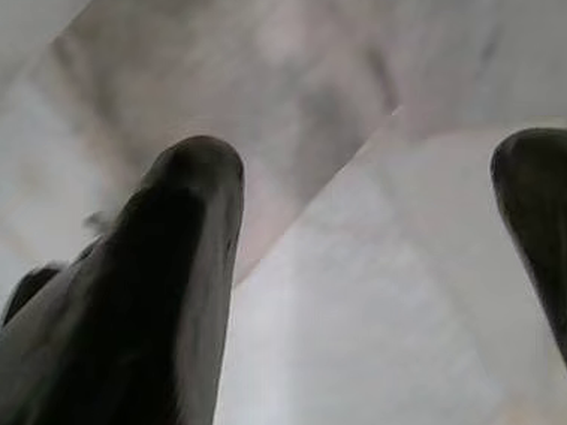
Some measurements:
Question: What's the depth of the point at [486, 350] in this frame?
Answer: Roughly 0.704 metres.

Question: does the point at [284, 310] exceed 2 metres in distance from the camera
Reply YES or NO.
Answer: NO.

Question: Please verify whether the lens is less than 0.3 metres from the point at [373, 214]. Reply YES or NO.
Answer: NO.

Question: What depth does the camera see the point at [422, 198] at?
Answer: Roughly 0.667 metres from the viewpoint.

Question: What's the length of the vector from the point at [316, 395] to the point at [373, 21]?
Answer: It comes to 0.416 metres.

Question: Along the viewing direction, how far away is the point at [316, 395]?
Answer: Around 0.692 metres.

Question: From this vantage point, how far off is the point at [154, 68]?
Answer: Around 0.622 metres.

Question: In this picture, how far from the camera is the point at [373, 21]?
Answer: The depth is 0.633 metres.

